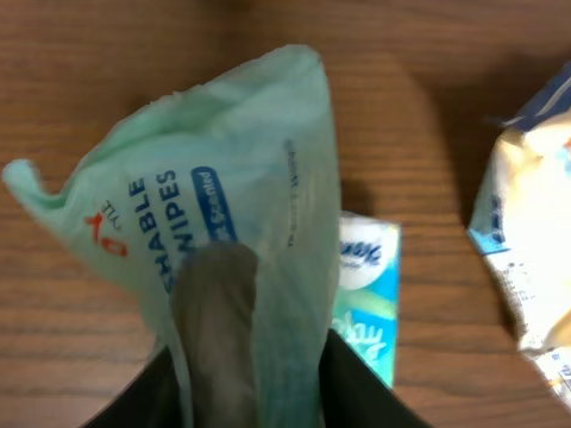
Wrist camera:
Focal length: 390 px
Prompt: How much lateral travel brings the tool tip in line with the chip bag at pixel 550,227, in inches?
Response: 4.7 inches right.

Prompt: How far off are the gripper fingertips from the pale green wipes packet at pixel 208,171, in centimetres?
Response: 4.5 centimetres.

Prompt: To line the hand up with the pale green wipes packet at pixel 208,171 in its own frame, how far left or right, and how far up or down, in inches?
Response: 0.4 inches left and 1.7 inches up.

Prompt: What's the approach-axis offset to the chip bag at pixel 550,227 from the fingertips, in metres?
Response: 0.064 metres.

